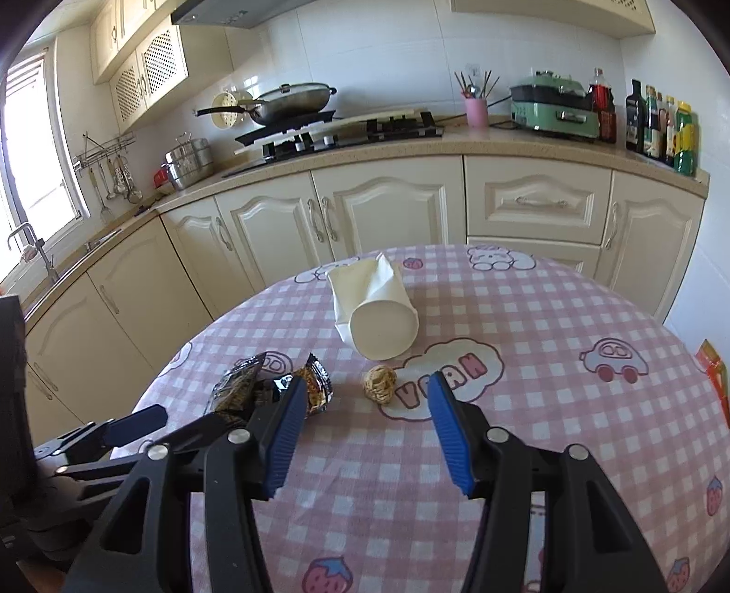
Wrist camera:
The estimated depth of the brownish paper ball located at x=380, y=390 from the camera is 18.5 centimeters.
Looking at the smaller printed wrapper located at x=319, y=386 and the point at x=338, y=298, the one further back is the point at x=338, y=298.
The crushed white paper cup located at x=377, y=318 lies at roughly 20.3 centimeters from the camera.
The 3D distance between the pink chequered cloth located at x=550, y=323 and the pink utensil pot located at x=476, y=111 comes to 94.1 centimeters.
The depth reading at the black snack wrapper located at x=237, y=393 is 18.6 centimeters.
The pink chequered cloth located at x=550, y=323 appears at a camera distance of 21.1 centimeters.
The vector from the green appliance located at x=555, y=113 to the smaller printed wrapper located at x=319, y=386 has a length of 84.4 centimeters.
